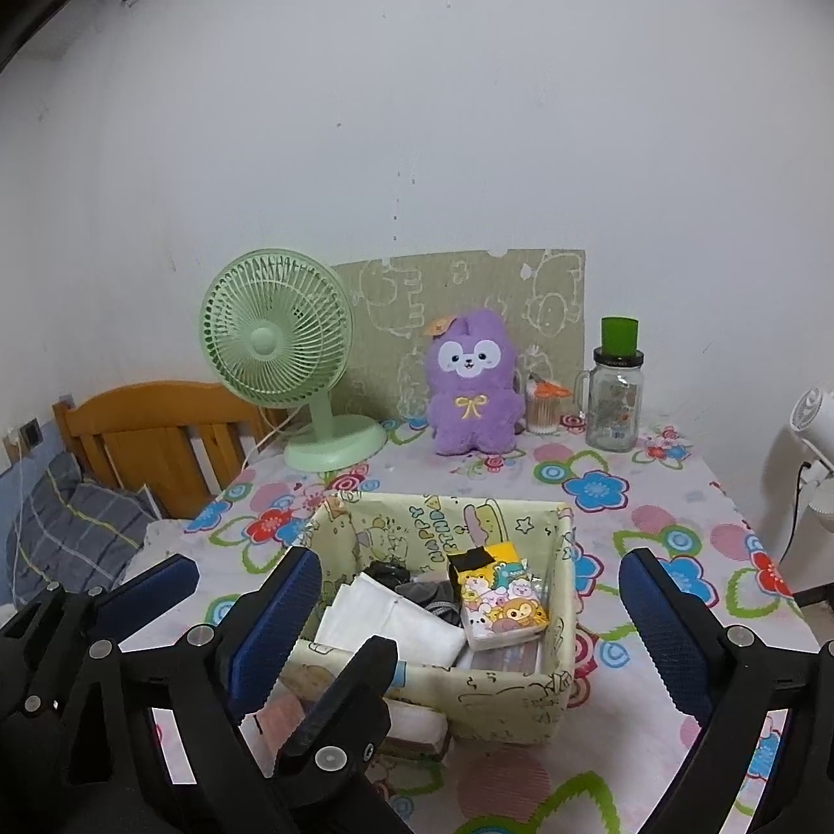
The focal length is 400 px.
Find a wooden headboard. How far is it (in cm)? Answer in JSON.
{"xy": [129, 433], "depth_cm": 74.7}
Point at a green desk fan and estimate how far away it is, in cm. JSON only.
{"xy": [276, 325], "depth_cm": 41.9}
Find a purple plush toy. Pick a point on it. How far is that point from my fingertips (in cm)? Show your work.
Where the fingertips would meet: pixel (472, 552), depth ≈ 12.9 cm
Purple plush toy: pixel (477, 406), depth ≈ 54.7 cm
Forward = object depth - fingertip depth = 54.7 - 12.9 = 41.8 cm
Right of the fingertips ≈ 1.1 cm
Down from the fingertips ≈ -8.6 cm
Distance = sqrt(forward^2 + right^2 + down^2) = sqrt(41.8^2 + 1.1^2 + (-8.6)^2) = 42.7 cm
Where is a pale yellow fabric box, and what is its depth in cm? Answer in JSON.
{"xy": [355, 529], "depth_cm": 33.0}
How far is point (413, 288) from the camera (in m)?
0.608
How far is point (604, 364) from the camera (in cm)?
50.3
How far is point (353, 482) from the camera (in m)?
0.523
